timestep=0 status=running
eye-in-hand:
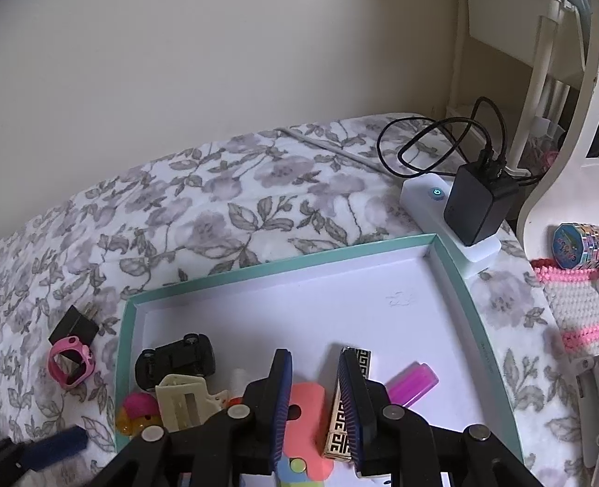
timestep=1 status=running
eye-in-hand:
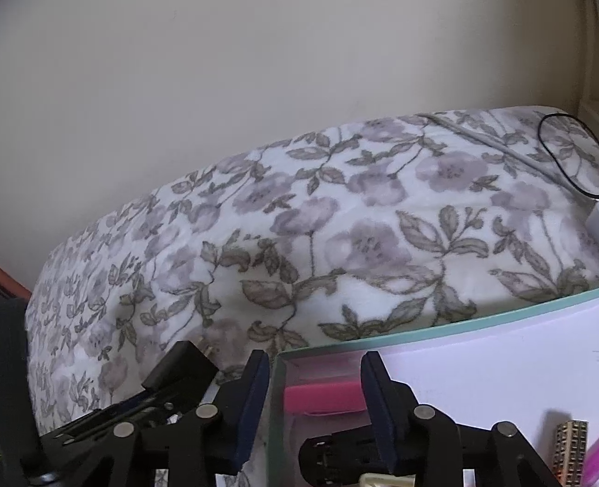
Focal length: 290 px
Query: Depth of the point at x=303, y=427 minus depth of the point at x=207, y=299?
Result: roughly -102 millimetres
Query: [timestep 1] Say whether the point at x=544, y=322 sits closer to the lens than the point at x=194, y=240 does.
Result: yes
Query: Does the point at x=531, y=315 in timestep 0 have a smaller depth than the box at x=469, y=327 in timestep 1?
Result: no
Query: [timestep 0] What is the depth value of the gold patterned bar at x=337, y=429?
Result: roughly 144 millimetres
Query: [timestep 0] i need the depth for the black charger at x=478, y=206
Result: roughly 191 millimetres
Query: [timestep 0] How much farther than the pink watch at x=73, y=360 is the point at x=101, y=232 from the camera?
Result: roughly 143 millimetres
